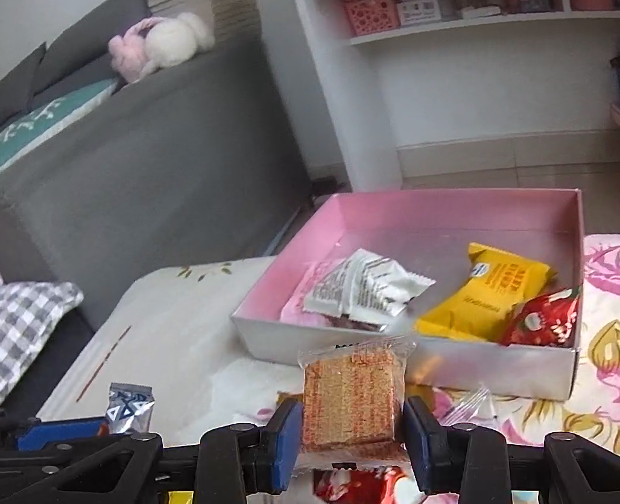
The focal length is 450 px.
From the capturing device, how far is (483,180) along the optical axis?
1.14 m

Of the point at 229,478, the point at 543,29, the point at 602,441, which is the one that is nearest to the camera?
the point at 229,478

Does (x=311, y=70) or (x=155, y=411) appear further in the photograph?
(x=311, y=70)

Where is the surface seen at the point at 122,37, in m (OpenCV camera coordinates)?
(-0.405, -0.464, 0.827)

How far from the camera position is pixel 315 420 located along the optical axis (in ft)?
0.44

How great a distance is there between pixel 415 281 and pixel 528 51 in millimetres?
943

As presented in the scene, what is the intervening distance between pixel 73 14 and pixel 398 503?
1557 millimetres

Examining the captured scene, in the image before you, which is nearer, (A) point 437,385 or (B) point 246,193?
(A) point 437,385

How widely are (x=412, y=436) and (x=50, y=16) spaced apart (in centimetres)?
165.2

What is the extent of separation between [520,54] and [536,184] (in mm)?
344

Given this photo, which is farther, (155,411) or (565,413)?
(155,411)

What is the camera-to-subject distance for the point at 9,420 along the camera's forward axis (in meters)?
0.18

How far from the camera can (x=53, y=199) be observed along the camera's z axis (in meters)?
0.55

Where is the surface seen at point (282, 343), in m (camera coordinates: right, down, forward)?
(-0.021, 0.068, 0.332)

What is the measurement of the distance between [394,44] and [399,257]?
85.5cm

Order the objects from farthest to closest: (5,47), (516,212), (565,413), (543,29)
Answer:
(5,47) > (543,29) > (516,212) > (565,413)

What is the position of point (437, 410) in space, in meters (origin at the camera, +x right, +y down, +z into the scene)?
(0.080, 0.099, 0.264)

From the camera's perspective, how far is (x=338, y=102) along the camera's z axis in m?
0.82

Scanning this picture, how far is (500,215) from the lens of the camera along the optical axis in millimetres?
393

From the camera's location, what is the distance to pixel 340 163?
1276 mm

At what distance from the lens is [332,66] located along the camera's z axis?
80.8 centimetres

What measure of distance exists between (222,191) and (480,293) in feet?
2.34

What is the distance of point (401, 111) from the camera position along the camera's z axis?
118.1 cm
